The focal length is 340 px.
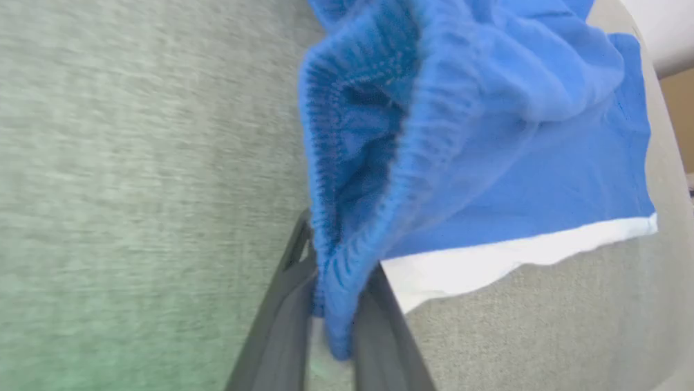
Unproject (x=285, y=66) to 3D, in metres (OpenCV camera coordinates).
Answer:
(-0.021, -0.044, 0.112)

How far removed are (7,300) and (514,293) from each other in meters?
0.187

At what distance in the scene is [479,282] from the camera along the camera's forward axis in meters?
0.154

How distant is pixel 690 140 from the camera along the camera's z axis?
77.9cm

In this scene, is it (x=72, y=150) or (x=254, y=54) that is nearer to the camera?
(x=72, y=150)

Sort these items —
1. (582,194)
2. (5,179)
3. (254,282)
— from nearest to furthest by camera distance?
(5,179) → (254,282) → (582,194)

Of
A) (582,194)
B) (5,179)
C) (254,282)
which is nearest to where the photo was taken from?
(5,179)

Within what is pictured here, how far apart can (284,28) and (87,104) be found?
64 millimetres

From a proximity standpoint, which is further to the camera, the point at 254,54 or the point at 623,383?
the point at 623,383

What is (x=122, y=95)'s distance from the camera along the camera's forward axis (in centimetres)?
8.6

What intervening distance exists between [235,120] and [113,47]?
0.120 ft

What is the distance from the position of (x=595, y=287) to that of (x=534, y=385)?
86 mm

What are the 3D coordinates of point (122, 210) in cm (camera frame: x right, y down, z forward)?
(-5.7, 0.4, 8.5)

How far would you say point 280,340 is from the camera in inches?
2.48

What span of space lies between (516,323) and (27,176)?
0.195m

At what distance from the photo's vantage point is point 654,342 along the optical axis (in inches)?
10.99

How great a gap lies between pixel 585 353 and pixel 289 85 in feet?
0.759

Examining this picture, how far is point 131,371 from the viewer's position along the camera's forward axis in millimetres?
87

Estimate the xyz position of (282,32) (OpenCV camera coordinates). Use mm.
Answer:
(-22, -56, 112)

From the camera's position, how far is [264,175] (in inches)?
4.16

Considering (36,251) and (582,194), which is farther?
(582,194)

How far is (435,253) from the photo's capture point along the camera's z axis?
136 mm

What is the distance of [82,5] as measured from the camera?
0.268ft
